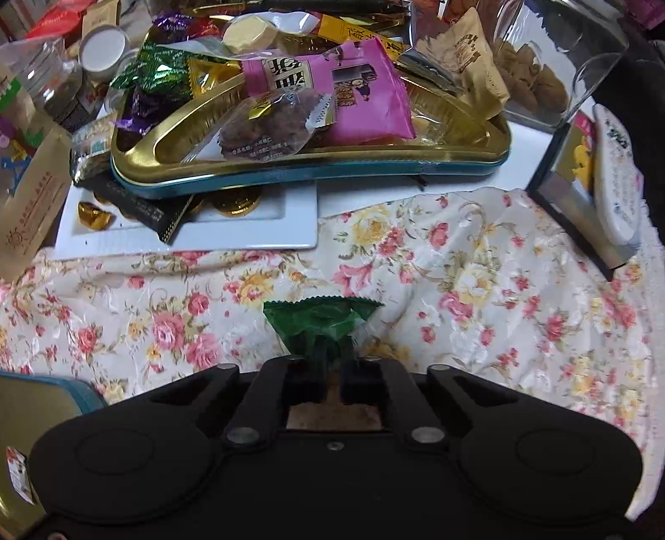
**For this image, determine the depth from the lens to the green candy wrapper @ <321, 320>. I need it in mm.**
152 millimetres

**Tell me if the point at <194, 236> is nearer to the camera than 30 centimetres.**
yes

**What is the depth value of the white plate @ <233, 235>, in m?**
0.200 metres

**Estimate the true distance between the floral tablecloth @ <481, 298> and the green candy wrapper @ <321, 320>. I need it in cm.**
12.4 centimetres

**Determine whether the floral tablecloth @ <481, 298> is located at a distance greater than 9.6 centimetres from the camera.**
yes

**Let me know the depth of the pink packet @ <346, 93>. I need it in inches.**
7.0 inches

